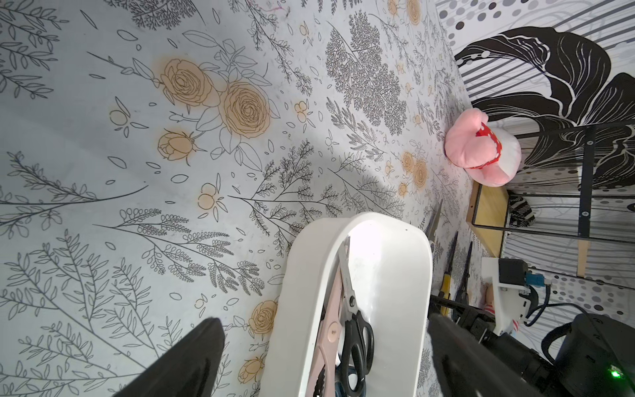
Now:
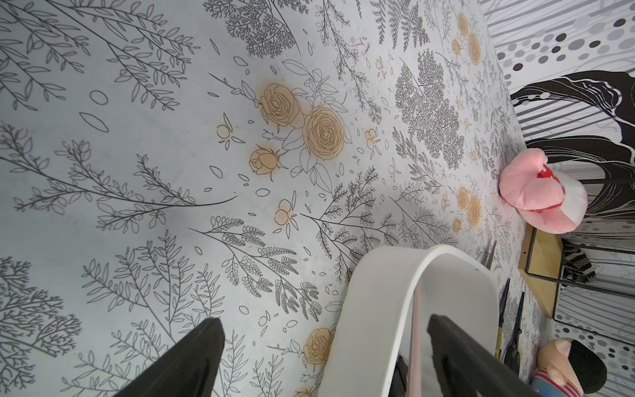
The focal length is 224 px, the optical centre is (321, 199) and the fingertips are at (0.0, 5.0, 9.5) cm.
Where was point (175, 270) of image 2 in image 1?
[85, 268]
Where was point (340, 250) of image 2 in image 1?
[278, 226]
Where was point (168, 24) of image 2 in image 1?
out of view
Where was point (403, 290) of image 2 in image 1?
[323, 261]
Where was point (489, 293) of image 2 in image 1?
[422, 250]
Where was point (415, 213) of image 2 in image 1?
[358, 182]
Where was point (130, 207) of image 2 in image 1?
[12, 211]
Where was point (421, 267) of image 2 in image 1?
[341, 237]
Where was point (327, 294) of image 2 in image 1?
[269, 269]
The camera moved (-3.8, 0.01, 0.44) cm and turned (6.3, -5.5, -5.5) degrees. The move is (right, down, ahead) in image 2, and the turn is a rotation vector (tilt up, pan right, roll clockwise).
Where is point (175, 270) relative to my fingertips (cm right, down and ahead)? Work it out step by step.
In image 1: (85, 268)
Lens distortion: small
Without the rotation = (85, 268) rotated by (-6.3, 5.5, 5.5) degrees = (114, 267)
Disparity in x = 114 - 175 = -61 px
Pixels from centre = 114 - 321 = -207 px
Depth = (focal length × move right - pixels from centre × move ahead) / disparity = (224 × (-3.8) - (-207) × 0.44) / (-61) = (-851.2 - (-91.08)) / (-61) = -760.12 / (-61) = 12.5 cm
Right of the camera ≈ -8.2 cm
Down from the camera ≈ 3.7 cm
From the fingertips = (right, down, depth) - fingertips = (-8.2, 3.7, 12.5) - (0.0, 5.0, 9.5) = (-8.2, -1.3, 3.0) cm
Between the fingers? no
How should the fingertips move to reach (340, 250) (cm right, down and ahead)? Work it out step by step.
In image 1: (278, 226)
Lens distortion: small
Without the rotation = (278, 226) rotated by (-6.3, 5.5, 5.5) degrees = (296, 248)
Disparity in x = 296 - 340 = -44 px
Pixels from centre = 296 - 321 = -25 px
Depth = (focal length × move right - pixels from centre × move ahead) / disparity = (224 × (-3.8) - (-25) × 0.44) / (-44) = (-851.2 - (-11)) / (-44) = -840.2 / (-44) = 19.1 cm
Right of the camera ≈ 1.6 cm
Down from the camera ≈ 4.0 cm
From the fingertips = (right, down, depth) - fingertips = (1.6, 4.0, 19.1) - (0.0, 5.0, 9.5) = (1.6, -1.0, 9.6) cm
Between the fingers? no
